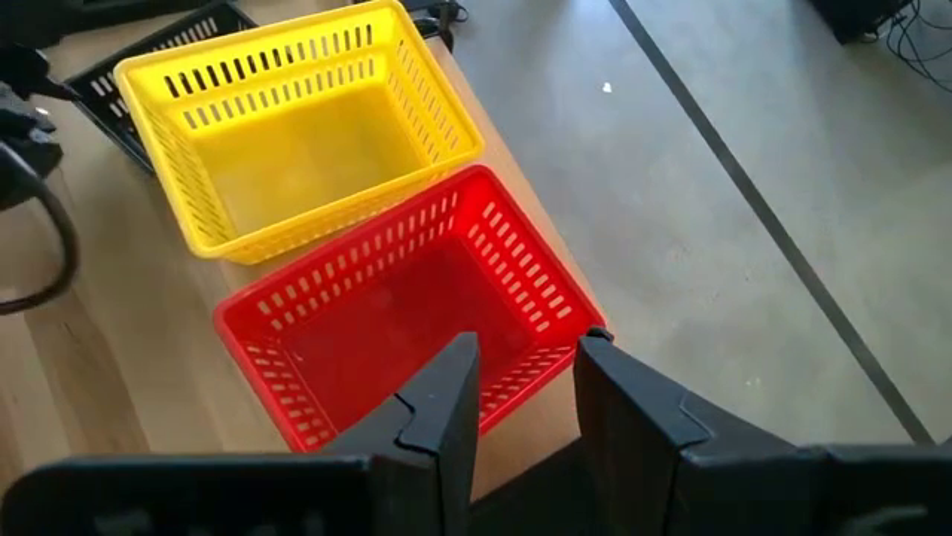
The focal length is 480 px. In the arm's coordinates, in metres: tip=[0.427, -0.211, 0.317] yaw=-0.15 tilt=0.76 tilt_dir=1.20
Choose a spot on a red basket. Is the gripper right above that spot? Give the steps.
Red basket: pixel (448, 268)
Going straight down, the gripper lands at: (414, 430)
Offset right in the picture ≈ 0.005 m
Offset up in the picture ≈ 0.089 m
Picture right, in the arm's axes = (cos(yaw), sin(yaw)) = (cos(-0.15), sin(-0.15)) = (0.989, -0.149)
Picture up, in the arm's axes = (-sin(yaw), cos(yaw)) = (0.149, 0.989)
Move = offset right × picture right + offset up × picture up = 0.005 × (0.989, -0.149) + 0.089 × (0.149, 0.989) = (0.018, 0.087) m
Target = tip + move = (0.427, -0.211) + (0.018, 0.087) = (0.445, -0.124) m
Length of the move = √(0.018² + 0.087²) = 0.089 m
Lined up (within 0.02 m)? 0.089 ≥ 0.02, so no
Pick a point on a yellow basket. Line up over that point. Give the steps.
Yellow basket: pixel (302, 119)
Going straight down, the gripper lands at: (414, 430)
Offset right in the picture ≈ -0.095 m
Offset up in the picture ≈ 0.179 m
Picture right, in the arm's axes = (cos(yaw), sin(yaw)) = (cos(-0.15), sin(-0.15)) = (0.989, -0.149)
Picture up, in the arm's axes = (-sin(yaw), cos(yaw)) = (0.149, 0.989)
Move = offset right × picture right + offset up × picture up = -0.095 × (0.989, -0.149) + 0.179 × (0.149, 0.989) = (-0.067, 0.191) m
Target = tip + move = (0.427, -0.211) + (-0.067, 0.191) = (0.360, -0.020) m
Length of the move = √((-0.067)² + 0.191²) = 0.202 m
Lined up to begin with (within 0.02 m)? 0.202 ≥ 0.02, so no
